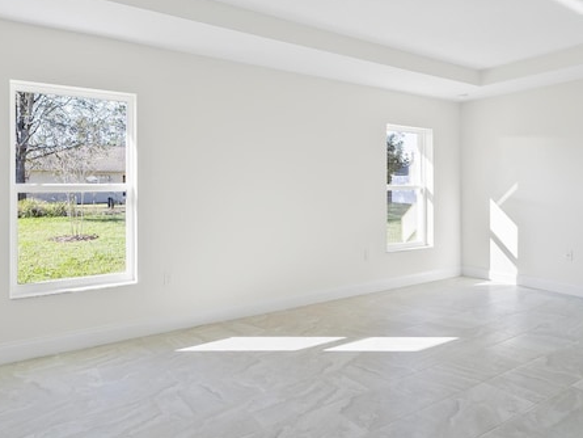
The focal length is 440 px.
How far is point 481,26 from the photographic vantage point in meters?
3.91

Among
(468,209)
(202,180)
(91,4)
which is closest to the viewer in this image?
(91,4)

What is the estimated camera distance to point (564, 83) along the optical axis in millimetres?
5303

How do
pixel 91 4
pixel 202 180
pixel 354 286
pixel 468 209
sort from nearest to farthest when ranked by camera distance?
pixel 91 4 < pixel 202 180 < pixel 354 286 < pixel 468 209

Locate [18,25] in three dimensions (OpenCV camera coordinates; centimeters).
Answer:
(-198, -140, 294)

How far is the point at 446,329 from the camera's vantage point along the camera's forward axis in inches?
158

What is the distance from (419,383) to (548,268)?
11.6 feet

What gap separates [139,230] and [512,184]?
4.72 m

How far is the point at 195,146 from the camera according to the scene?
3.88 meters

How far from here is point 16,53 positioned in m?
2.94

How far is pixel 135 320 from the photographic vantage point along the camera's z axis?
141 inches

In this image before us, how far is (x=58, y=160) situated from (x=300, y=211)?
2.44 m

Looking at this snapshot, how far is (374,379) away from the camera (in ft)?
9.65

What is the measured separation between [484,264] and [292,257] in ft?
10.0

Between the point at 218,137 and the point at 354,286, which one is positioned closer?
the point at 218,137

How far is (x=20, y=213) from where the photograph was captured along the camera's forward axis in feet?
10.3

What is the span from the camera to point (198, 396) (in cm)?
262

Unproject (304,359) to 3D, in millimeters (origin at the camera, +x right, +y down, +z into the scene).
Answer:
(84, 1014, 3237)

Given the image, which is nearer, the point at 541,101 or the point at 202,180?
the point at 202,180

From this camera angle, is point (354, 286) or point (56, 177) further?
point (354, 286)

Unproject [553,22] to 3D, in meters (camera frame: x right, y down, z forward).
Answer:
(2.23, -1.68, 3.86)

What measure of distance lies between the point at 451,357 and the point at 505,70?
3.48 m

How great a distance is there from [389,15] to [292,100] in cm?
133
